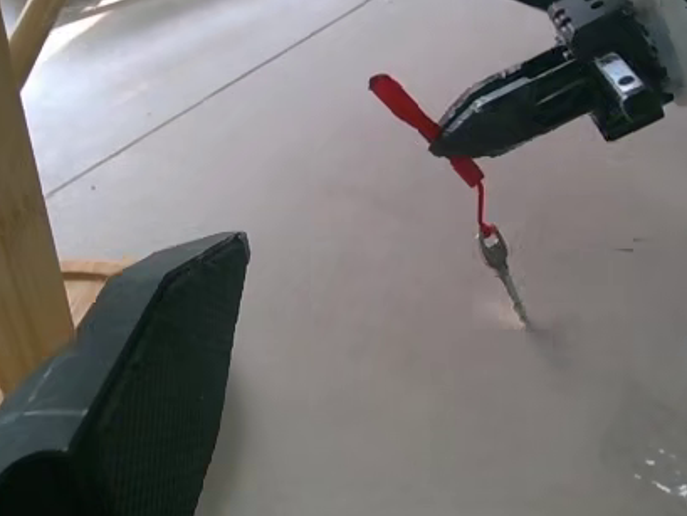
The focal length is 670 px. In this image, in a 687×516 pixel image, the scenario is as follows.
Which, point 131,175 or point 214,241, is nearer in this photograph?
point 214,241

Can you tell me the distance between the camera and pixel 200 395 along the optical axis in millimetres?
83

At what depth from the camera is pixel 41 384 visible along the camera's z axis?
2.61 inches

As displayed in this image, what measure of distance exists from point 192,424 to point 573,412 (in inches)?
9.57

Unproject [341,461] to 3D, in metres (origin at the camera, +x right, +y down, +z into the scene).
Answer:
(0.000, 0.077, 0.256)

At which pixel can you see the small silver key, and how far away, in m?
(499,271), 0.335 m

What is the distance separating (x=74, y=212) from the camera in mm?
352

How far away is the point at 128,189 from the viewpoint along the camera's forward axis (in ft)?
1.21

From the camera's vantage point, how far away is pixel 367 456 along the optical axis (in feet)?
0.85

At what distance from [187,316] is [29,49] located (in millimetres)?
137

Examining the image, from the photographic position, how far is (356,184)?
392 mm

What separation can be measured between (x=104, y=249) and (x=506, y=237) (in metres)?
0.21

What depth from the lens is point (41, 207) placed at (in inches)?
8.30

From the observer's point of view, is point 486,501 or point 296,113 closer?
point 486,501

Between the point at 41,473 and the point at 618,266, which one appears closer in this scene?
the point at 41,473

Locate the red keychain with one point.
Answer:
(409, 108)

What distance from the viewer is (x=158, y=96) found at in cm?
43.9

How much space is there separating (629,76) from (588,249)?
0.15 metres

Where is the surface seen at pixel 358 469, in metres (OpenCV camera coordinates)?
(0.006, 0.080, 0.254)
